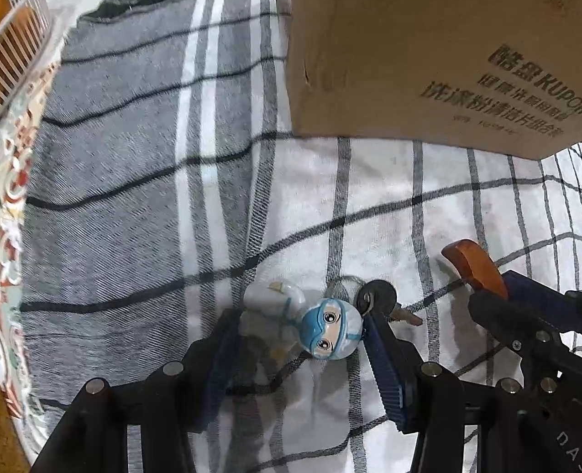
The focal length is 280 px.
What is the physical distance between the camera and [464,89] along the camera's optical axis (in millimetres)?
97

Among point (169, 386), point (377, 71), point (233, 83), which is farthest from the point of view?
point (233, 83)

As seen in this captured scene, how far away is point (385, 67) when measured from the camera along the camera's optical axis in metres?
0.089

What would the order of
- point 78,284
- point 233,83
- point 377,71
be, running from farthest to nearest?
point 233,83 → point 78,284 → point 377,71

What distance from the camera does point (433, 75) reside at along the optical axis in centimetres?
9.1

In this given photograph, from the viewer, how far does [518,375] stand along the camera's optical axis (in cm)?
14.1

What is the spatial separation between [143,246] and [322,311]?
93 millimetres

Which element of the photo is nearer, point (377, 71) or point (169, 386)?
point (169, 386)

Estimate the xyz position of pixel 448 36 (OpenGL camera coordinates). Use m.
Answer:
(0.053, 0.070, -0.068)

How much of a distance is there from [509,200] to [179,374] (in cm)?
22.9

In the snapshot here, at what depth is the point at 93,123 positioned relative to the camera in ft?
0.445

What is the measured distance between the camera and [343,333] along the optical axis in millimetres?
102

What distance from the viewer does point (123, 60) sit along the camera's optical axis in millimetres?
146

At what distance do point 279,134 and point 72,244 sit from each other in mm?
131

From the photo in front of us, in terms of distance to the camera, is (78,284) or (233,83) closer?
(78,284)

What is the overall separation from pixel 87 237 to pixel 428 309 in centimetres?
19.4

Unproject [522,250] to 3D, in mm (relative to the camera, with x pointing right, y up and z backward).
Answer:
(173, -9, -158)

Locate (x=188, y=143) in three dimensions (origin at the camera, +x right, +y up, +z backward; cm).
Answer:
(-5.6, 5.1, -14.0)

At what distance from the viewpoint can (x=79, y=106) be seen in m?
0.135

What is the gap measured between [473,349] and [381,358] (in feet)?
0.338

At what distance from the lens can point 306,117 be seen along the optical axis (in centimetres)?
12.6

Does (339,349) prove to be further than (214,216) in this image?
No

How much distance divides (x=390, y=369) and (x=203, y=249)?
98 mm
